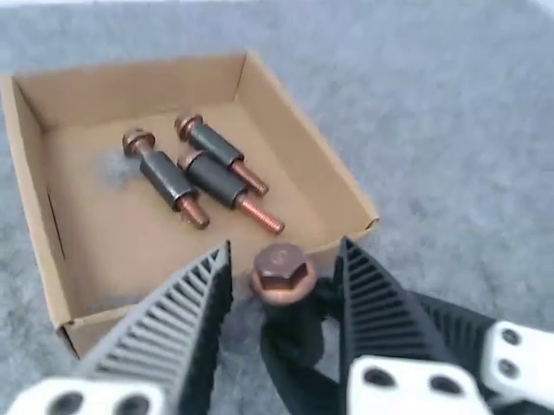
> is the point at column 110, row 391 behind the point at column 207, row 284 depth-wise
no
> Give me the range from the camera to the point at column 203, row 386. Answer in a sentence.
Measured from the camera, the point at column 203, row 386 is 9.2 cm away.
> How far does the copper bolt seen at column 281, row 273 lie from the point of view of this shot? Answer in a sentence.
The image puts the copper bolt seen at column 281, row 273 at a depth of 12.2 cm.
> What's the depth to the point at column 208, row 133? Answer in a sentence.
From the viewpoint of this photo, the point at column 208, row 133 is 24.6 cm away.
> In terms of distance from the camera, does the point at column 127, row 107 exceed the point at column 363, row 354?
yes
